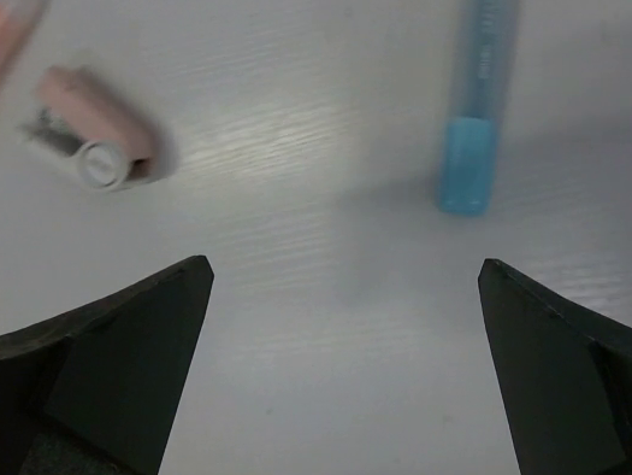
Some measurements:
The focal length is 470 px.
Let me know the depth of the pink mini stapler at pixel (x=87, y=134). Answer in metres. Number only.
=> 0.229
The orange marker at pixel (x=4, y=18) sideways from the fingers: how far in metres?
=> left 0.174
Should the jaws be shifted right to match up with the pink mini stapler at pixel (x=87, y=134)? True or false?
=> false
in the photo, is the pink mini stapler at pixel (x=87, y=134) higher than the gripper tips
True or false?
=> true
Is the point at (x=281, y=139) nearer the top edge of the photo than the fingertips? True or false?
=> true
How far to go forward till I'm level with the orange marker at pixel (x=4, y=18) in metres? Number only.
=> 0.142
